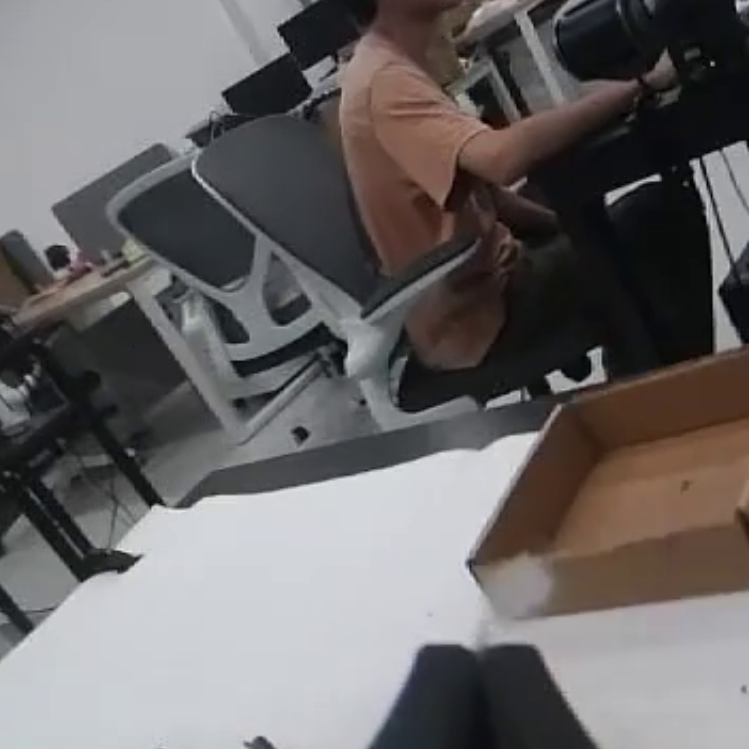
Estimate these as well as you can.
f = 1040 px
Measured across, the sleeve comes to 13.3 cm.
